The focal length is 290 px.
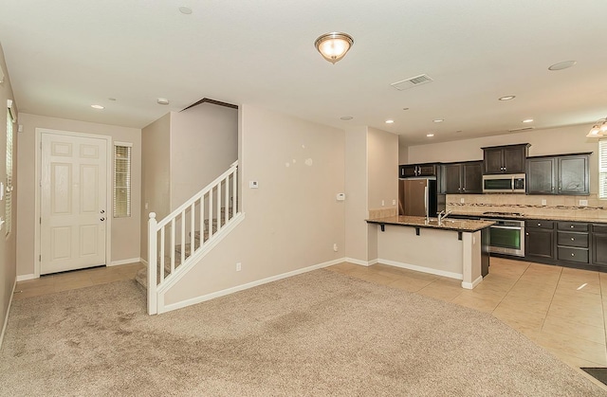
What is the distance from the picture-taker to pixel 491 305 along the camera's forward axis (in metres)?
3.71

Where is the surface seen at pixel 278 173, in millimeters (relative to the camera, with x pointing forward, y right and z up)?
(4789, -413, 405)

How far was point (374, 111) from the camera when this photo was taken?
463 centimetres

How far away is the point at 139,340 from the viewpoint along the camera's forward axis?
9.29ft

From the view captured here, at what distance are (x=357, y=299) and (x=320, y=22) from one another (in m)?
3.23

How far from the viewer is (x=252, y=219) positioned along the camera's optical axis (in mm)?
4438

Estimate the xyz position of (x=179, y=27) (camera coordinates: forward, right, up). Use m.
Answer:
(2.26, -0.96, 1.33)

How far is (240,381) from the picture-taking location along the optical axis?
2219 mm

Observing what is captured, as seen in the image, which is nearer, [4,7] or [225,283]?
[4,7]

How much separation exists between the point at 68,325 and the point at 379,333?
10.9 ft

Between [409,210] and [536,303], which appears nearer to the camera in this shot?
[536,303]

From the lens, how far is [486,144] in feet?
22.6

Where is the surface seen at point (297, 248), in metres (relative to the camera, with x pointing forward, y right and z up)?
(5.12, -0.11, -0.88)

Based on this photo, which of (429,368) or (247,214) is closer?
(429,368)

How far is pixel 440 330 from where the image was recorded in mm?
3029

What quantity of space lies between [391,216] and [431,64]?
3839mm

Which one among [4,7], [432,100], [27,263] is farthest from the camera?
[27,263]

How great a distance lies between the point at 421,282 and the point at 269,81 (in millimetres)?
3745

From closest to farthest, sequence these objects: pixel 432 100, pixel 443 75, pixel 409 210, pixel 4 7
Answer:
pixel 4 7
pixel 443 75
pixel 432 100
pixel 409 210

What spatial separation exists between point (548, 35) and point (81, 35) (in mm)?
3835

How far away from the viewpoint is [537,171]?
19.8 feet

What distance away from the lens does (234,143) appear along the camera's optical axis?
5.64 meters

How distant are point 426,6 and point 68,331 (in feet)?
14.4
